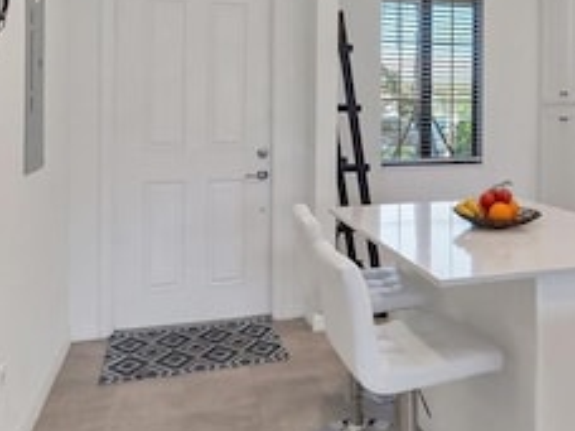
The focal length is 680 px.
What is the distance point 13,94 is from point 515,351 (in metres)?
1.96

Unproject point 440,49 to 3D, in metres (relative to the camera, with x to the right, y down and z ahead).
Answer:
(1.19, -1.30, 5.05)

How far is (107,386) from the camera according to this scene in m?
3.51

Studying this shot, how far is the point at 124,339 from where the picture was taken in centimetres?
412

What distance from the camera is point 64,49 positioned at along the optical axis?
12.1 feet

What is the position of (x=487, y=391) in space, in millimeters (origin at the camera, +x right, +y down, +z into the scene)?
(628, 534, 2122)

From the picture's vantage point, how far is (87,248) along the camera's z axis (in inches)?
161

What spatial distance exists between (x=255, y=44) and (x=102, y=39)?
2.71 feet

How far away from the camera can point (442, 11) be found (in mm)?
4997

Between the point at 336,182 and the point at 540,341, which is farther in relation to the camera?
the point at 336,182

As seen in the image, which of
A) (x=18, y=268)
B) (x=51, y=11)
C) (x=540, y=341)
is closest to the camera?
(x=540, y=341)

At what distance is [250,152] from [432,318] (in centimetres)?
215

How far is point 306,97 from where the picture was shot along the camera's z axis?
13.3ft

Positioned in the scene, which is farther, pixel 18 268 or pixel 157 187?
pixel 157 187

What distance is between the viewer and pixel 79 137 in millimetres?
3962

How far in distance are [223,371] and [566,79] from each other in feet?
10.3

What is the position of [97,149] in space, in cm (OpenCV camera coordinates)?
(-99, -39, 399)

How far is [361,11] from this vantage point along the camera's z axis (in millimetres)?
4800

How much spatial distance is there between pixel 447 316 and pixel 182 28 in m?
2.46

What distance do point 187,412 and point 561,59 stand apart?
3.53m

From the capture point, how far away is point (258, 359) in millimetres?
3702

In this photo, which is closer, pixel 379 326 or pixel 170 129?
pixel 379 326

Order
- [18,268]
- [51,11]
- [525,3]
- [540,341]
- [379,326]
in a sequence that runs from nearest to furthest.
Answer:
[540,341], [379,326], [18,268], [51,11], [525,3]
